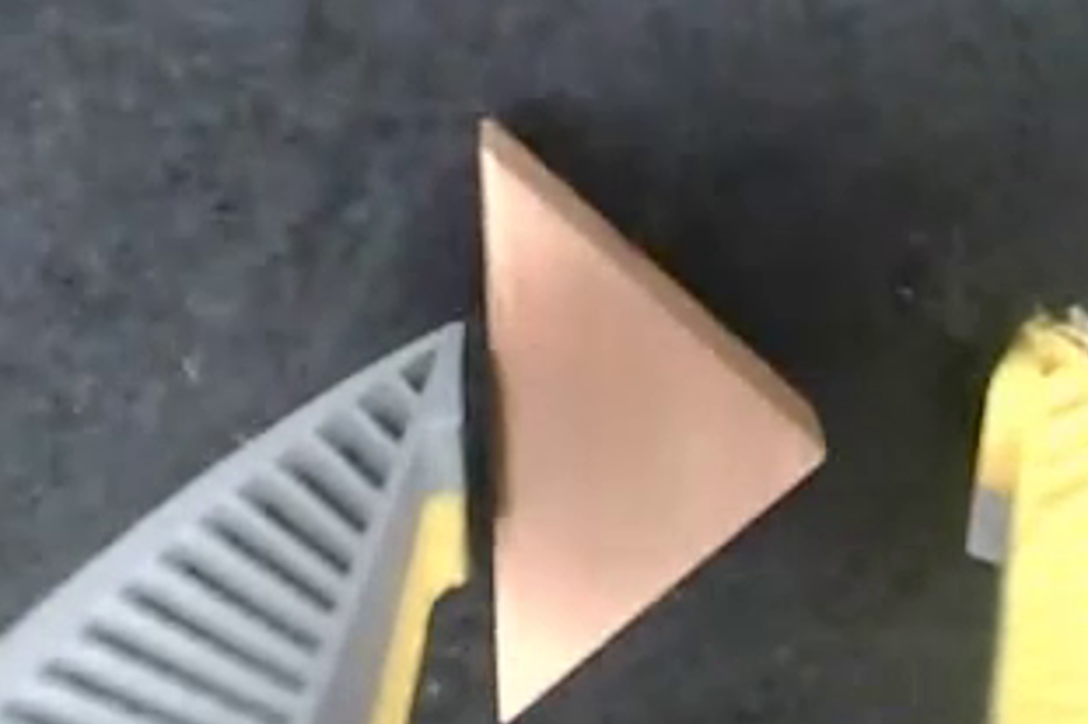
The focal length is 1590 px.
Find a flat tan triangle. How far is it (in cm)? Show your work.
Location: (603, 417)
Endpoints: (493, 421), (811, 410)
Size in pixels = √((811 - 493)² + (421 - 410)²) = 318 px
Physical size ≈ 2.3 cm
Depth = focal length × physical size / size in pixels = 1590 × 2.3 / 318 = 11.5 cm
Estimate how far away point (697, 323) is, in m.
0.113
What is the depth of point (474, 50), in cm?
11.2
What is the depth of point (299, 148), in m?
0.114
